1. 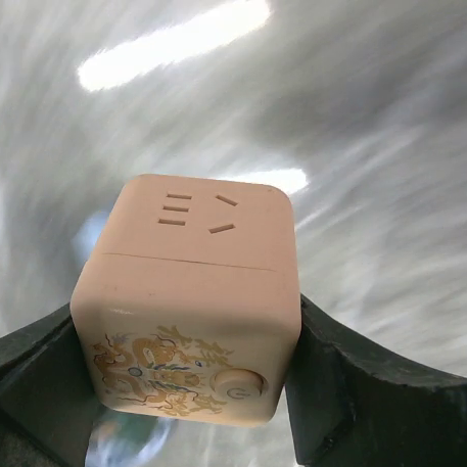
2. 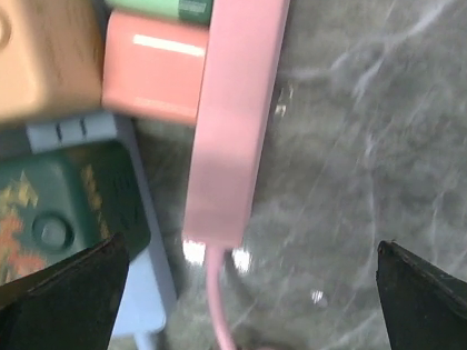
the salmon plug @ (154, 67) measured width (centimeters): 4.1
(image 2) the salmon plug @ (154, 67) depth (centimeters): 17.8
